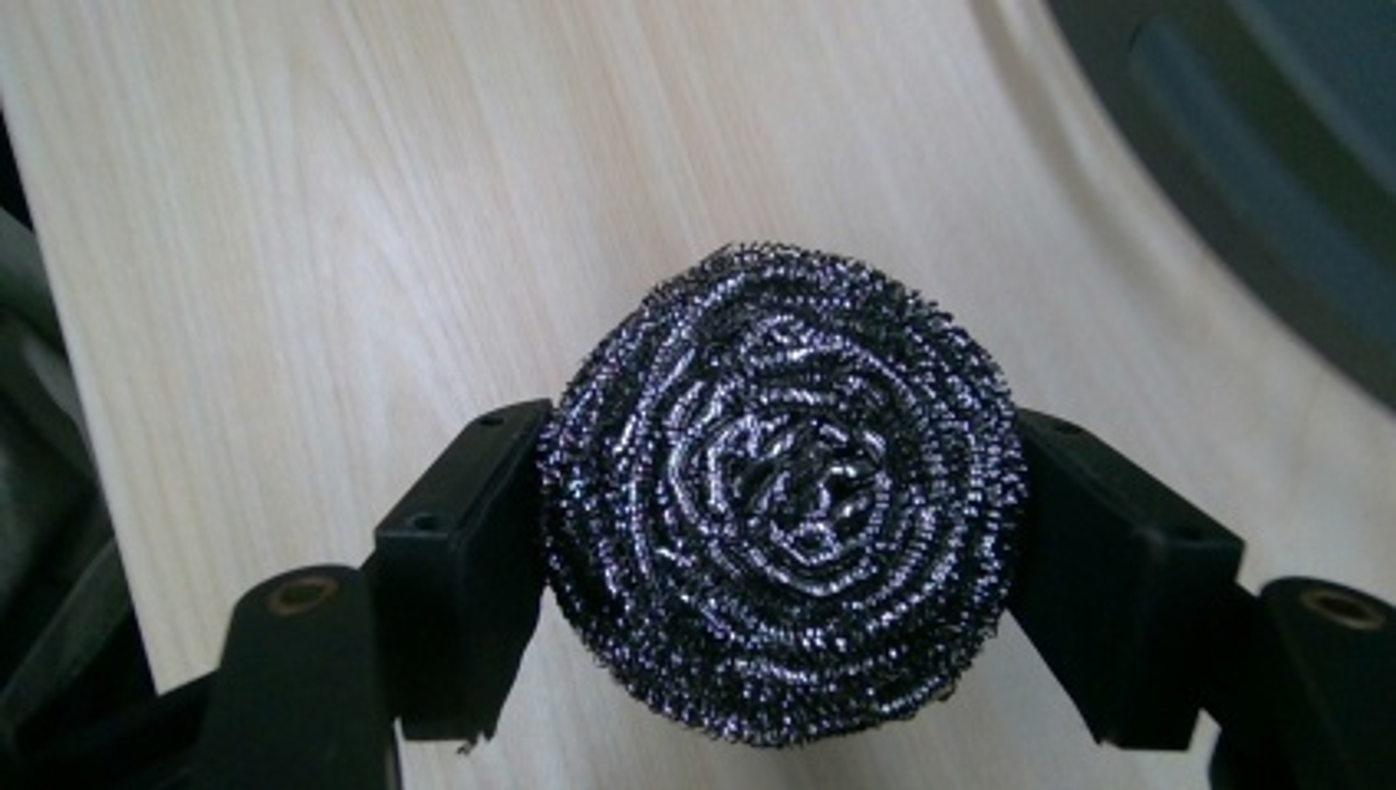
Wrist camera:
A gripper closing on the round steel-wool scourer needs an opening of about 4.8 centimeters.
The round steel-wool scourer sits 6.6 centimeters from the camera.
